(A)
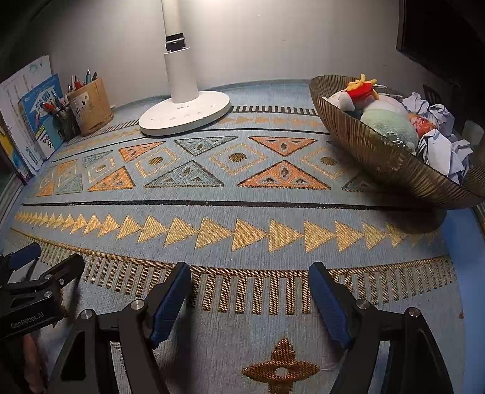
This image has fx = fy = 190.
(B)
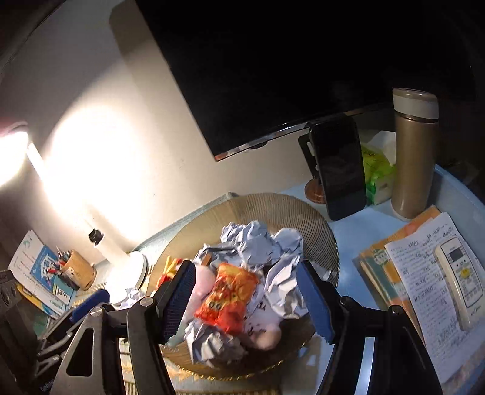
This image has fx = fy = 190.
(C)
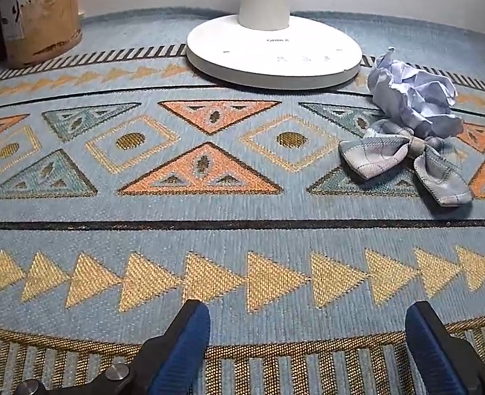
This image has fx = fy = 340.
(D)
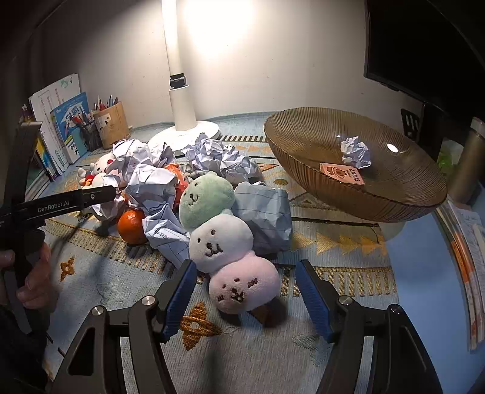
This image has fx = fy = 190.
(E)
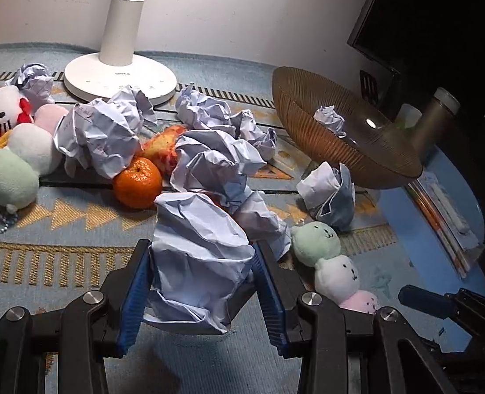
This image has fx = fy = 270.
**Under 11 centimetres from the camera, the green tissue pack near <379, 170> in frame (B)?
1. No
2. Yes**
1

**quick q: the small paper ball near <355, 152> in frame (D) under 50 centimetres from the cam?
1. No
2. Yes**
2

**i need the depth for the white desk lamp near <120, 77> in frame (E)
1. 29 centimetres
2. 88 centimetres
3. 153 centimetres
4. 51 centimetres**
1

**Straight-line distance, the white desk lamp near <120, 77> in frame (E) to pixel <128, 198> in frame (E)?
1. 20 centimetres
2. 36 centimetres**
1

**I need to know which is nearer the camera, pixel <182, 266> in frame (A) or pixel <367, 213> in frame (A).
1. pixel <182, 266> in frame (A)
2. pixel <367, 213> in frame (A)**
1

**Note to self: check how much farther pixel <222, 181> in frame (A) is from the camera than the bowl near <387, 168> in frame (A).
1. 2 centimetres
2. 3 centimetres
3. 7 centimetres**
3

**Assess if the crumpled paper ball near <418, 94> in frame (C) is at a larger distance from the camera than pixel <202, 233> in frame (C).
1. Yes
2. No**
1

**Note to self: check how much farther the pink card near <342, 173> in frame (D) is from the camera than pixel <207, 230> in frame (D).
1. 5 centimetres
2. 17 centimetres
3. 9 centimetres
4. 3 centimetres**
3

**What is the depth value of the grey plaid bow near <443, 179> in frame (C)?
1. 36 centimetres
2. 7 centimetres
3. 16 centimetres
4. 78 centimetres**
3

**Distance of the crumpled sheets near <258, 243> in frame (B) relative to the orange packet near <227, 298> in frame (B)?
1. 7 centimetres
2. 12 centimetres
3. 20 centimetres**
1

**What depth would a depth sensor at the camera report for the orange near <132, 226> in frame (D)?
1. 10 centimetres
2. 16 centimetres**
2

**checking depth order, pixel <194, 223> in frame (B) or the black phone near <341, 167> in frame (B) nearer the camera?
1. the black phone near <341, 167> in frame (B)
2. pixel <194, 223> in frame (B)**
1

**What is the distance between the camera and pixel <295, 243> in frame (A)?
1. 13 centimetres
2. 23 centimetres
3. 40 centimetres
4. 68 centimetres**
1

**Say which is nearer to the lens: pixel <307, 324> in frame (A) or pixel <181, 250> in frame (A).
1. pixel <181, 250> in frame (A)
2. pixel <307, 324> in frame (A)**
2

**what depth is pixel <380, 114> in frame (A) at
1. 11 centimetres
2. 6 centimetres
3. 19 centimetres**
1

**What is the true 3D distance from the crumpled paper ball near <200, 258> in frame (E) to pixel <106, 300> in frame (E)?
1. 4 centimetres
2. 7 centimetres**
1

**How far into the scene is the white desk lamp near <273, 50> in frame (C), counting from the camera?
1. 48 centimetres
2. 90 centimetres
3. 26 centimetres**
3

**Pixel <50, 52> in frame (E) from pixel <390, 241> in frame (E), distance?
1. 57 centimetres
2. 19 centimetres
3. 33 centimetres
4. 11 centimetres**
1

